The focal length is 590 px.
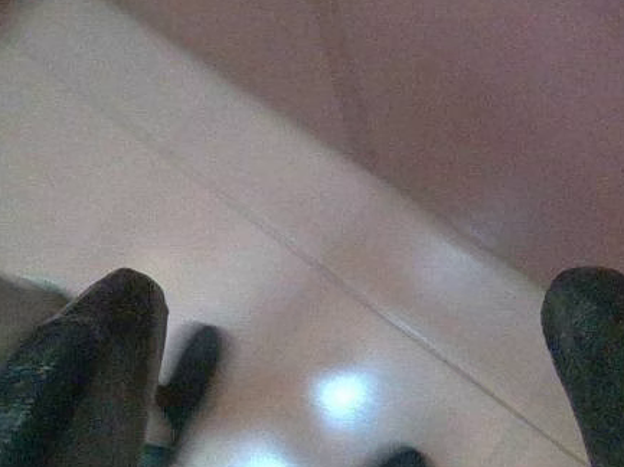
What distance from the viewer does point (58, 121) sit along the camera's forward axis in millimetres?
905

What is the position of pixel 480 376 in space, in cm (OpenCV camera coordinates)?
(20.1, 17.0, 67.7)

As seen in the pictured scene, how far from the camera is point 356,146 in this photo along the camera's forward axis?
0.687m

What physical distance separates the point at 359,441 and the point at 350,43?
1.480ft

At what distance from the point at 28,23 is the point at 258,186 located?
0.508m

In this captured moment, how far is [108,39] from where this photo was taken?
3.037 feet

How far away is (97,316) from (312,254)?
2.257 ft

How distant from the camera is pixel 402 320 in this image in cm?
71.5

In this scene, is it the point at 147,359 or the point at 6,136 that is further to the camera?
the point at 6,136

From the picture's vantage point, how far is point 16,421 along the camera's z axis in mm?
60

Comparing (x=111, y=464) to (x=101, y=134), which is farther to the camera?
(x=101, y=134)

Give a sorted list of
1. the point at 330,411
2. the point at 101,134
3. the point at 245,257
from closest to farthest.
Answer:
the point at 330,411
the point at 245,257
the point at 101,134

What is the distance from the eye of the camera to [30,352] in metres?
0.069

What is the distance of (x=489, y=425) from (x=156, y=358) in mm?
645

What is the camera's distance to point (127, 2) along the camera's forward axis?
0.855 meters

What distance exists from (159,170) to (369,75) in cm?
43.8

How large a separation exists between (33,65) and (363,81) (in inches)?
26.10

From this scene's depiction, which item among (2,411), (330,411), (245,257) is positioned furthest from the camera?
(245,257)

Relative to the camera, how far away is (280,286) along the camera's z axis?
2.485 ft

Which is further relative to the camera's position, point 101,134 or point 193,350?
point 101,134

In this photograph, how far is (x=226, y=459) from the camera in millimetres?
695

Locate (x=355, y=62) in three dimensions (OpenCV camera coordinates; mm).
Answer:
(37, -144, 495)

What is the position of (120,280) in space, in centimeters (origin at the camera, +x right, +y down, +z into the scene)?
(-3.0, 0.7, 9.2)
